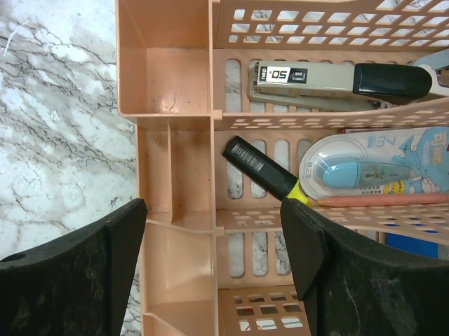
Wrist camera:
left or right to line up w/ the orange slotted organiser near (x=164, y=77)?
Left
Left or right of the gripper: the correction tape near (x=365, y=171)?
Right
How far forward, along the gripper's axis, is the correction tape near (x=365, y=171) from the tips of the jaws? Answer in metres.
~0.075 m
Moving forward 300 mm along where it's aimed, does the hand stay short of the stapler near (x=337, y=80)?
No
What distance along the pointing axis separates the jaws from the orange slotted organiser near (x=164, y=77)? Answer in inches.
~6.3 in
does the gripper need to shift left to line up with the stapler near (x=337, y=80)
No
